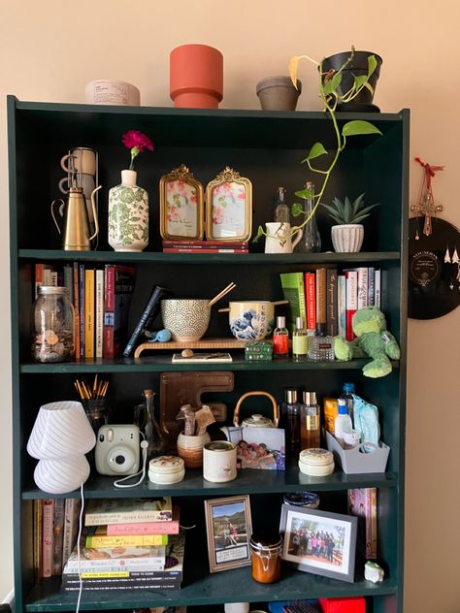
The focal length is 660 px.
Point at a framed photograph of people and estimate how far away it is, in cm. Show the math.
Position in the image: (319, 541)
Opposite edges: (281, 517), (353, 564)
Size in pixels = √((353 - 281)² + (564 - 517)²) = 86 px
Real size ≈ 20.8 cm
Depth = focal length · real size / size in pixels = 660 · 20.8 / 86 = 159.6 cm
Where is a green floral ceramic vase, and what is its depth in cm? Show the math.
Position in the image: (128, 214)
Opposite edges: (128, 171), (128, 250)
Size in pixels = 250 - 171 = 79 px
Real size ≈ 18.5 cm
Depth = focal length · real size / size in pixels = 660 · 18.5 / 79 = 154.6 cm
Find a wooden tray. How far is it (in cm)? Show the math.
Position in the image: (191, 345)
Opposite edges: (136, 347), (246, 341)
Size in pixels = √((246 - 136)² + (347 - 341)²) = 110 px
Real size ≈ 26.8 cm
Depth = focal length · real size / size in pixels = 660 · 26.8 / 110 = 160.8 cm
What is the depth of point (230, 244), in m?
1.579
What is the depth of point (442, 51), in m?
1.764
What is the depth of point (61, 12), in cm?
168.5
